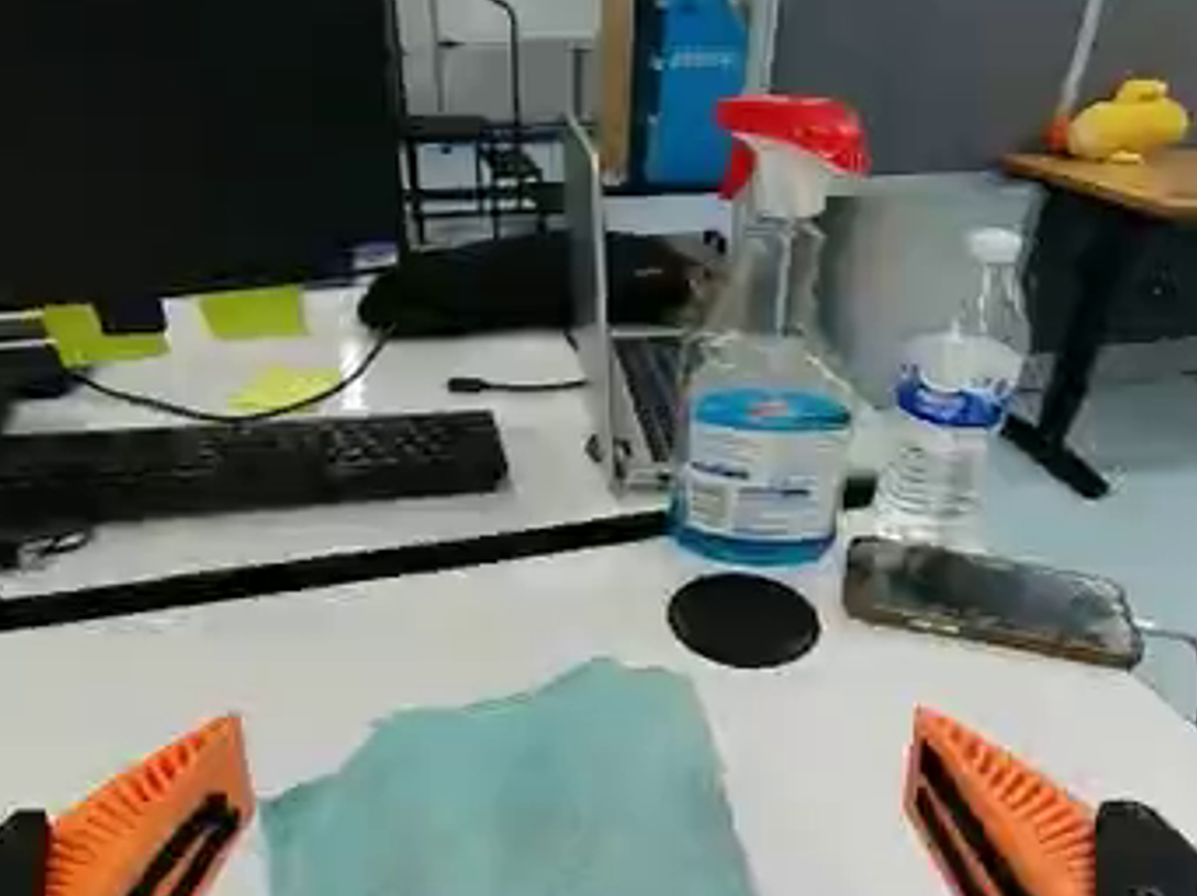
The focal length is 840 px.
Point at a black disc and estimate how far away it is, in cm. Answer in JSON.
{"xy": [733, 617], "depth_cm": 49.9}
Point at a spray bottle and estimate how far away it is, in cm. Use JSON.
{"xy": [764, 435], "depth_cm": 49.1}
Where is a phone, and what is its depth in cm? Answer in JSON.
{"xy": [950, 593], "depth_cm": 50.1}
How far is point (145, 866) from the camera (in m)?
0.140
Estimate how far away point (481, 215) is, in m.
4.113
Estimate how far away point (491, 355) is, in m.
0.848
